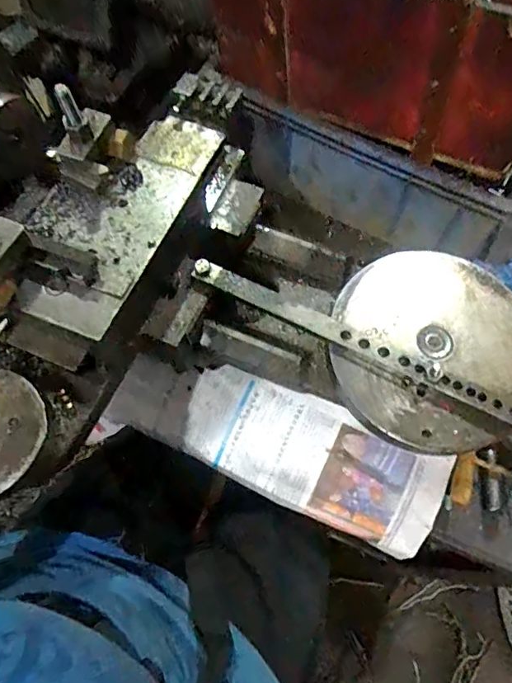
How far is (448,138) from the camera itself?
19.35 inches

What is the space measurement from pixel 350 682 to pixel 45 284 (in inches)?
43.23

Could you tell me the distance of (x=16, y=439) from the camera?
37.7 centimetres

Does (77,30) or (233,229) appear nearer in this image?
(233,229)

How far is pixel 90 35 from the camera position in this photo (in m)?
0.612

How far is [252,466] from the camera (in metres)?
0.522

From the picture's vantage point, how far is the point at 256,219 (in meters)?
0.502

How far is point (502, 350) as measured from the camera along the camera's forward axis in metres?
0.434

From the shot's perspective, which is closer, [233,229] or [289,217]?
[233,229]

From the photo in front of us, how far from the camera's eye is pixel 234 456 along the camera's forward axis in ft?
1.728

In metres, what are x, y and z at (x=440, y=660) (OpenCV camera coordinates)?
(0.411, 0.706, 1.063)

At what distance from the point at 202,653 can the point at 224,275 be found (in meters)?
0.339

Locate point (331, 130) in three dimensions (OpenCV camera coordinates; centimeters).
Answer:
(8.6, -23.9, 54.4)

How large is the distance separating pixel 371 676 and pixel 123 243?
1.104 meters

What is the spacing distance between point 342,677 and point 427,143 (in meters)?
1.097

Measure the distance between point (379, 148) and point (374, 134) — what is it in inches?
0.83

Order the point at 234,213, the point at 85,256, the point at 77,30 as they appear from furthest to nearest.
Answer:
1. the point at 77,30
2. the point at 234,213
3. the point at 85,256

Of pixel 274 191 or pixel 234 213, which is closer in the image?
pixel 234 213

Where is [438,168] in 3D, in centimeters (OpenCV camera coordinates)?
(20.1, -19.0, 52.4)

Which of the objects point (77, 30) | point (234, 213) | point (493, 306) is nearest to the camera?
point (493, 306)

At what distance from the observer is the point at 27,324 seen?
41.8 centimetres

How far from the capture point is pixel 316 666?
1.072 m

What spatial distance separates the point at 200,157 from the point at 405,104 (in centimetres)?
21.6
